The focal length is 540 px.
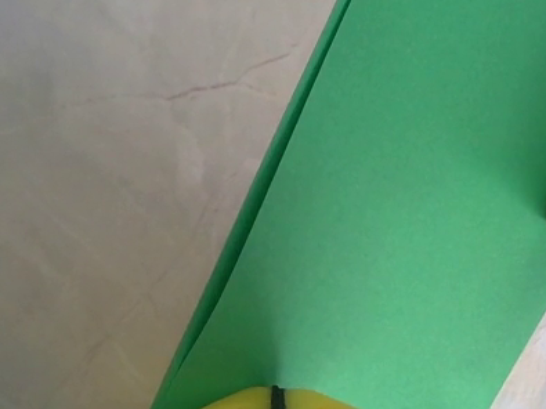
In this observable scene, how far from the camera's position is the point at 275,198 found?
0.075 meters

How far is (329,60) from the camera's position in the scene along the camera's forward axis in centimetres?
7.1

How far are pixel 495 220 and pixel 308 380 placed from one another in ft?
0.163

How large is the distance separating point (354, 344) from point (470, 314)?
3.5 cm

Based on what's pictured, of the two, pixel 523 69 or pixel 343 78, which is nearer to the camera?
pixel 343 78

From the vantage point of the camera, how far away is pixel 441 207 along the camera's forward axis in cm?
9.7

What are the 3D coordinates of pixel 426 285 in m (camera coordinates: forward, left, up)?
(0.104, -0.029, -0.016)

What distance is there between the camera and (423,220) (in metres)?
0.096

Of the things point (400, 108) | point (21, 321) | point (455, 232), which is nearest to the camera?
point (21, 321)

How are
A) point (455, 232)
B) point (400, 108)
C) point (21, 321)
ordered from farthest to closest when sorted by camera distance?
1. point (455, 232)
2. point (400, 108)
3. point (21, 321)

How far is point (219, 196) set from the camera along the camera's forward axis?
7.0 cm

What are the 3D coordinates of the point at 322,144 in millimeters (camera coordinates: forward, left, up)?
(76, -7, 8)

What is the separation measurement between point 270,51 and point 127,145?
20 millimetres

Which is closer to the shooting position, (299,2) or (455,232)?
(299,2)

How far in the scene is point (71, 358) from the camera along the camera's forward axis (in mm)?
66

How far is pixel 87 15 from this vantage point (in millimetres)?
52

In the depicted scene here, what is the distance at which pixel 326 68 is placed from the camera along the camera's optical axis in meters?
0.072

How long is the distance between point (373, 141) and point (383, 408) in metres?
0.061

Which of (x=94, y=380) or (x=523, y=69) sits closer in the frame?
(x=94, y=380)

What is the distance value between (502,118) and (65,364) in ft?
0.268

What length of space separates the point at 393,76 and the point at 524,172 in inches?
1.80

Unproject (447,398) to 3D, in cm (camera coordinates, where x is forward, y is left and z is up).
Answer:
(12.8, -4.2, -4.6)

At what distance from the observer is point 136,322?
0.227ft
